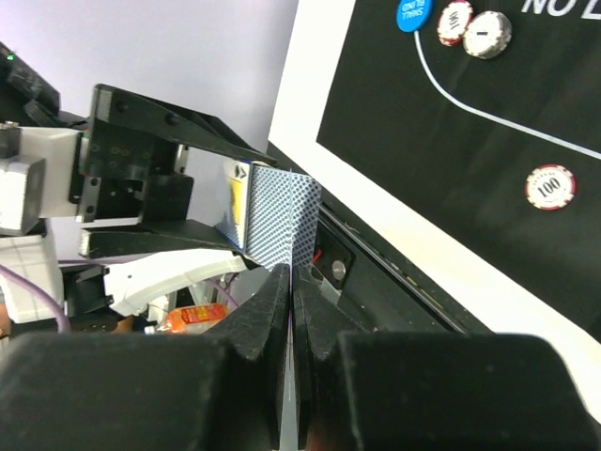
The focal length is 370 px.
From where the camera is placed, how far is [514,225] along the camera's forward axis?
352 mm

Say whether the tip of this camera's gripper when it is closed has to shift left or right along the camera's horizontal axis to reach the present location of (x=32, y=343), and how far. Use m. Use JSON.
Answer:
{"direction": "left", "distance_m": 0.021}

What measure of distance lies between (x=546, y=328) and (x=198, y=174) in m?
0.651

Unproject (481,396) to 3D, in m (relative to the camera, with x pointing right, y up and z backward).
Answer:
(0.015, -0.014, -0.031)

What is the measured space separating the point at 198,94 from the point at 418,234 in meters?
0.493

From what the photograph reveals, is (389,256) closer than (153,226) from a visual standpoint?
No

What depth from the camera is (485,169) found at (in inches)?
14.76

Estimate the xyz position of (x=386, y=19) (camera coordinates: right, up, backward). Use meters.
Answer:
(0.116, 0.269, -0.482)

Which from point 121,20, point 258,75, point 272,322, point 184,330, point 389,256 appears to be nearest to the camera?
point 272,322

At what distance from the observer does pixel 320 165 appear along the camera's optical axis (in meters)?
0.620

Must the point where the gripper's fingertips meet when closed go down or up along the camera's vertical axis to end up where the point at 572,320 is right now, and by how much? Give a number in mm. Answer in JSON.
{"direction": "down", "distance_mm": 64}

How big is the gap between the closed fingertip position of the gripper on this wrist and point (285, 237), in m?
0.061

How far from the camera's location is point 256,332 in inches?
3.12

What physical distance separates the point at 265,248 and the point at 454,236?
0.262 metres

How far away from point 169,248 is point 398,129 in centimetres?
32.8

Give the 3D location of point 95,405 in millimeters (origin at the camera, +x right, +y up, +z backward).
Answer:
(-17, -15, -30)

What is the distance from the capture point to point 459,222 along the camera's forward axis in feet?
1.320

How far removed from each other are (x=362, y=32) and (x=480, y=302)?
391 mm

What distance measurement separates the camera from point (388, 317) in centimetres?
49.7

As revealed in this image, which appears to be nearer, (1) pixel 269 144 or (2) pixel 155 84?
(2) pixel 155 84

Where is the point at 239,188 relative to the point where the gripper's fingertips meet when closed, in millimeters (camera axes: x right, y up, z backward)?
(-39, 44, -115)

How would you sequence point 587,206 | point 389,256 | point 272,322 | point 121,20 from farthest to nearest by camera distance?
point 121,20, point 389,256, point 587,206, point 272,322

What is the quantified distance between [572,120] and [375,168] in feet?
0.781

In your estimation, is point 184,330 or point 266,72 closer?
point 266,72

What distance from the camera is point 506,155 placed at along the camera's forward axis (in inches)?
14.01

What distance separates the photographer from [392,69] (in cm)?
47.5

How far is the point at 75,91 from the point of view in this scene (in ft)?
1.980
